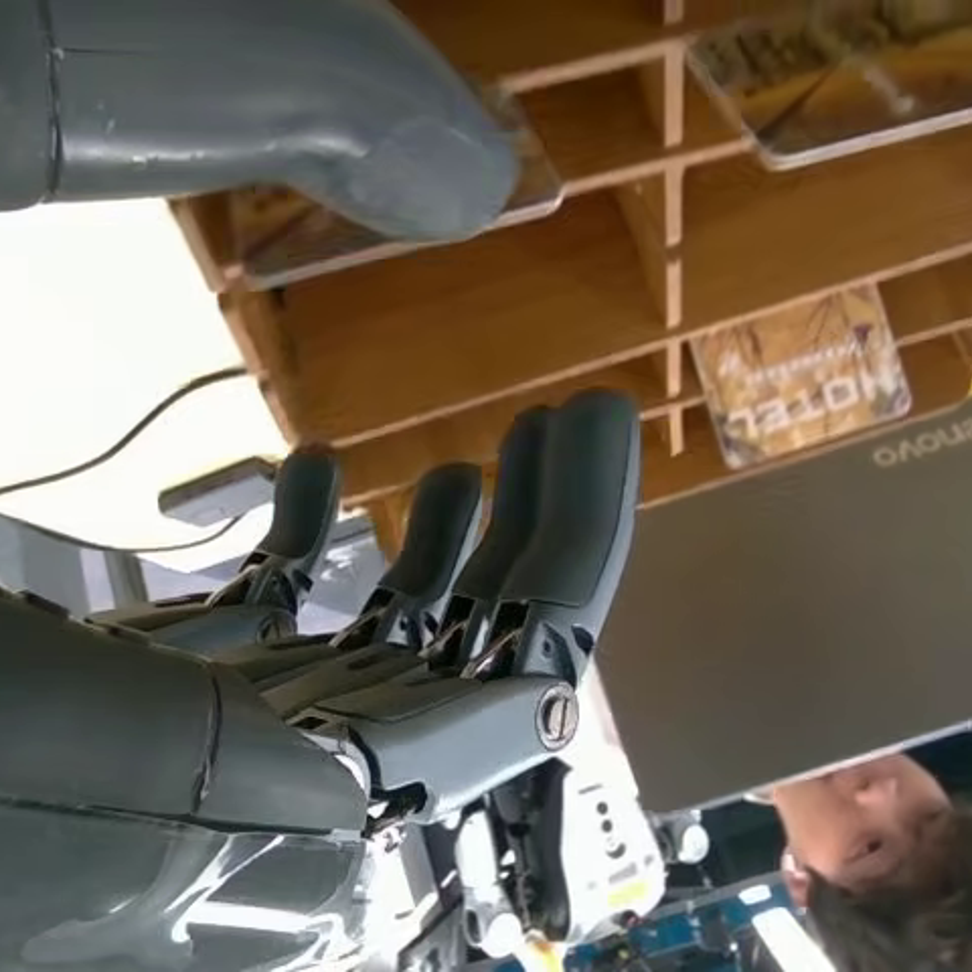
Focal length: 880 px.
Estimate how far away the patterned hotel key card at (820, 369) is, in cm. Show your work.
Physical span ≈ 5.4 cm
Opposite edges: (708, 407), (896, 345)
Apparent span = √((896 − 708)² + (407 − 345)²) = 198 px
Depth = focal length × physical span ÷ apparent span = 880 × 5.4 ÷ 198 = 24.0 cm
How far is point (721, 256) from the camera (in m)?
0.229
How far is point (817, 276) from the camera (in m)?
0.225
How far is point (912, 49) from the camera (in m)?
0.159
